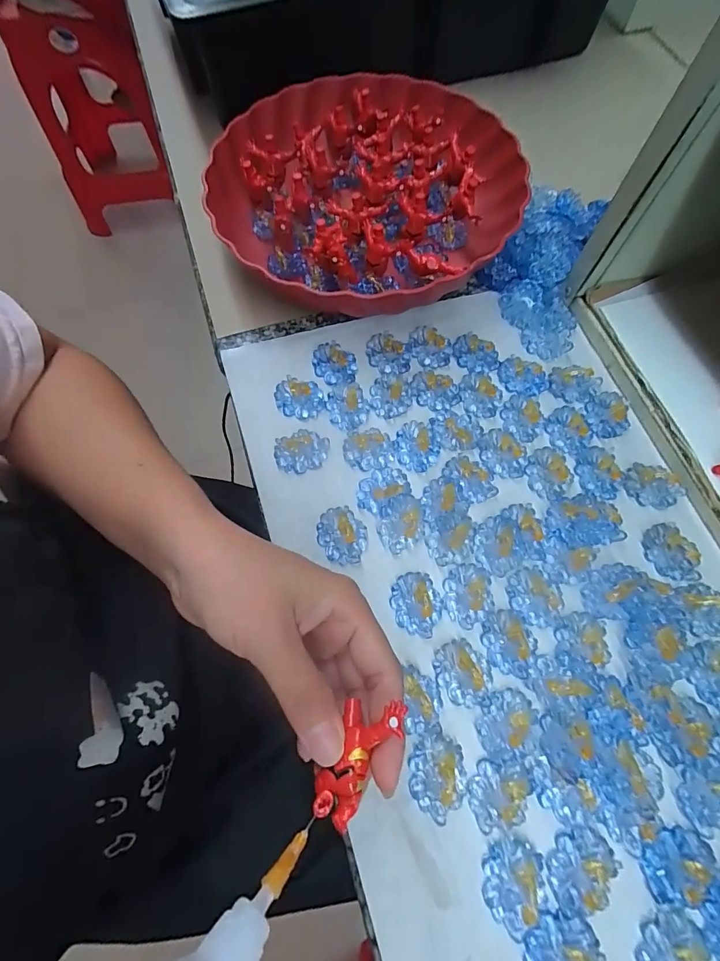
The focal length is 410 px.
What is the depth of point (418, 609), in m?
0.243
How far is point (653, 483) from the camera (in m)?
0.265
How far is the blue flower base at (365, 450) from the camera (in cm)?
28.4
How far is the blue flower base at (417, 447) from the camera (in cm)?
28.6
